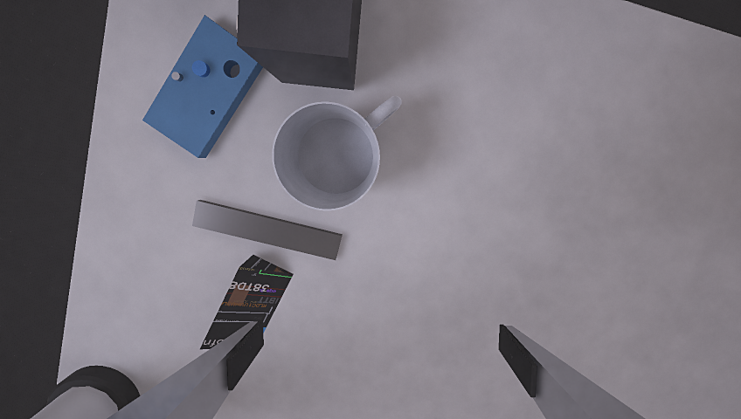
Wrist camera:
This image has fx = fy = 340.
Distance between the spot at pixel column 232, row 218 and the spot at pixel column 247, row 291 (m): 0.074
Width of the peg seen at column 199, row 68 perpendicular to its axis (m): 0.013
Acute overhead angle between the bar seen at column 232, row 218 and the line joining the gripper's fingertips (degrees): 14
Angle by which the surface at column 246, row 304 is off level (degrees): 40
